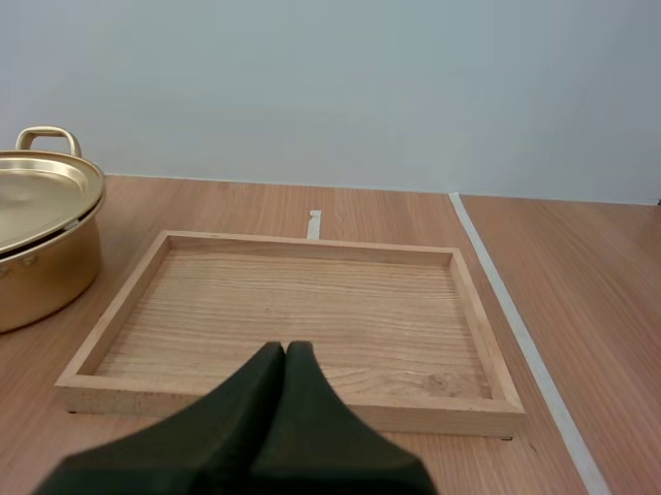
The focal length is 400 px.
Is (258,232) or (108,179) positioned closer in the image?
(258,232)

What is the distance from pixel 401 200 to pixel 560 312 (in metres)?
0.207

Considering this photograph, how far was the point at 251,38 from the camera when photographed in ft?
1.268

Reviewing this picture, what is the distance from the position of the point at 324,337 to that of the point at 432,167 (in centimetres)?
27.1

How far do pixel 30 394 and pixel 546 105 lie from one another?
0.507 meters

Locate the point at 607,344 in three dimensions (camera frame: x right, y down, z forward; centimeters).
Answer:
(20.5, 7.0, 29.5)

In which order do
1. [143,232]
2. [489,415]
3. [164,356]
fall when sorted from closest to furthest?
[489,415] < [164,356] < [143,232]

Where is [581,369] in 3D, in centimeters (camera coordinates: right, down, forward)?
(17.3, 8.2, 27.5)

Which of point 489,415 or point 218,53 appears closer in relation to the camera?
point 489,415

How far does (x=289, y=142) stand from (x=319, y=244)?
164 millimetres

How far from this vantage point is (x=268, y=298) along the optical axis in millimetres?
305

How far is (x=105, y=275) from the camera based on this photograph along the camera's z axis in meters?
0.329

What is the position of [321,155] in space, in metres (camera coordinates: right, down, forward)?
(-0.013, -0.110, 0.457)

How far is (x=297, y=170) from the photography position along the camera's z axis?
469mm

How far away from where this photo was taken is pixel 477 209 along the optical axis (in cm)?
45.2

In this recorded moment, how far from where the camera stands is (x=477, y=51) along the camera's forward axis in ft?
1.279

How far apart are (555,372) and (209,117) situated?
0.401m

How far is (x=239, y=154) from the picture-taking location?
45.8cm

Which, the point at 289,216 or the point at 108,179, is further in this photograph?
the point at 108,179

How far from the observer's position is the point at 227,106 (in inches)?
16.78

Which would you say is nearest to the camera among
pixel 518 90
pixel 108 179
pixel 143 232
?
pixel 143 232

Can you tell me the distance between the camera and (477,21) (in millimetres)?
374

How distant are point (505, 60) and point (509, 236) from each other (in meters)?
0.176
